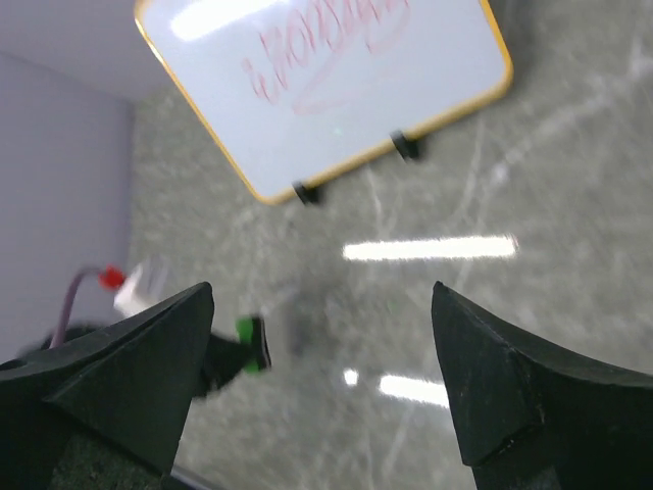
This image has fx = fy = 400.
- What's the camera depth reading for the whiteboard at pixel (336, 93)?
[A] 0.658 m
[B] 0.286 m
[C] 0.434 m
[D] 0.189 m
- [C] 0.434 m
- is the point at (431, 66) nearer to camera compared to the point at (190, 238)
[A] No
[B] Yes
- [B] Yes
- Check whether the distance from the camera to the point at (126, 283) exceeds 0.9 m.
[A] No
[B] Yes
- [A] No
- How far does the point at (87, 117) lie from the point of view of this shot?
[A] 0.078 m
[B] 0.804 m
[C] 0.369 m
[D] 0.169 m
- [B] 0.804 m
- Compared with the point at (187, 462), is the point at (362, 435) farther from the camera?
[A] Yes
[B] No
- [B] No
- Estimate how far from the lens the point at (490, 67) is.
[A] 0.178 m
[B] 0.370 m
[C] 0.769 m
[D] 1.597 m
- [B] 0.370 m
